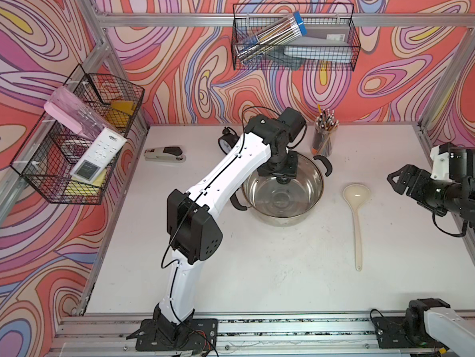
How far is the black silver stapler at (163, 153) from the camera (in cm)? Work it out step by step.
True size ≈ 15.5 cm
Endpoints: (143, 153), (183, 153)
Apparent size = 183 - 143 = 40 px
Focal length ≈ 290 px
Depth = focal length * true size / apparent size = 290 * 15.5 / 40 = 112.4 cm
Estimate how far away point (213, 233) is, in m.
0.53
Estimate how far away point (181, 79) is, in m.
1.10
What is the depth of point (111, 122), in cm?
80.9
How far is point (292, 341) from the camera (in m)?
0.74
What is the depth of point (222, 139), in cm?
108.3
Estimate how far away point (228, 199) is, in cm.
55.2
